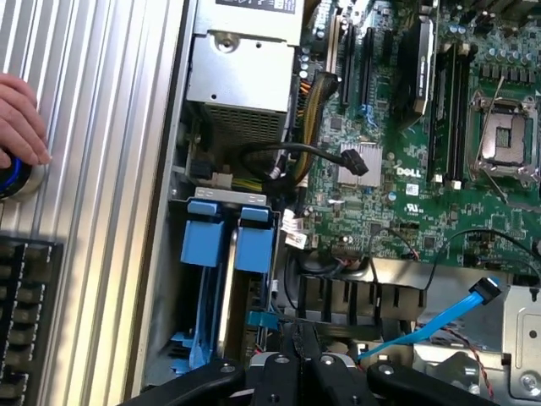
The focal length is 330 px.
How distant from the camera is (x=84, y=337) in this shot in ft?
1.150

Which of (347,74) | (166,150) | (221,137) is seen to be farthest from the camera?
(347,74)

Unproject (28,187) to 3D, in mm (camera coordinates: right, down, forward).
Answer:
(-256, -21, 349)

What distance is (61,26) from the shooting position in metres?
0.382

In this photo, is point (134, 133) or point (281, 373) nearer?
point (281, 373)

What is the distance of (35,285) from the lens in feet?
1.065

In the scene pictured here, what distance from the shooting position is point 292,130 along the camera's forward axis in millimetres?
338

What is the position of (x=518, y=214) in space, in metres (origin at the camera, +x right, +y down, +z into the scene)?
(0.270, 0.008, 0.357)

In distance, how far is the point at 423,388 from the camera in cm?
9.0

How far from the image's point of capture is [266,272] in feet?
0.682

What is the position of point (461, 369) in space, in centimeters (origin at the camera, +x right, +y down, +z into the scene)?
(12.2, 10.3, 21.0)

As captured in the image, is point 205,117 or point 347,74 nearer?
point 205,117

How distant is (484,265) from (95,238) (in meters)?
0.417

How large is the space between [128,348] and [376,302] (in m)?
0.263

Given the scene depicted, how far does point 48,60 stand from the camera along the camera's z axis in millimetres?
378

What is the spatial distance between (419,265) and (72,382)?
15.40 inches

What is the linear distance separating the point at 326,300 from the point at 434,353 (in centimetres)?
9.4

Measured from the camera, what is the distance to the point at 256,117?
220 millimetres

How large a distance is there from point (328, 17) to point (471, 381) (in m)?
0.362

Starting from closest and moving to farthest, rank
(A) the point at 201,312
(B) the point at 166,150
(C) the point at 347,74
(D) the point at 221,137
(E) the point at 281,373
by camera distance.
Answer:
1. (E) the point at 281,373
2. (B) the point at 166,150
3. (A) the point at 201,312
4. (D) the point at 221,137
5. (C) the point at 347,74

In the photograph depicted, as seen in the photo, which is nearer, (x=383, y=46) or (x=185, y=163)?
(x=185, y=163)

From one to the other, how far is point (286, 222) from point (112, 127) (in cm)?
23.5

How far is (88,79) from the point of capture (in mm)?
378
